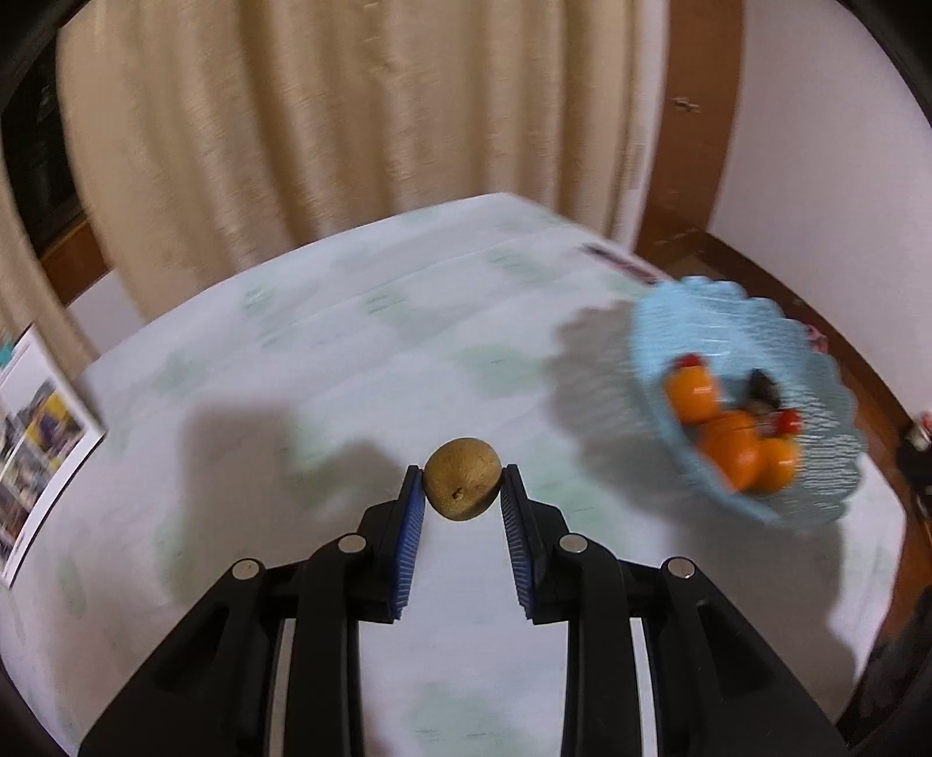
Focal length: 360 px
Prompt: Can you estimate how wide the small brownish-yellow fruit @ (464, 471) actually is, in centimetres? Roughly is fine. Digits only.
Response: 3

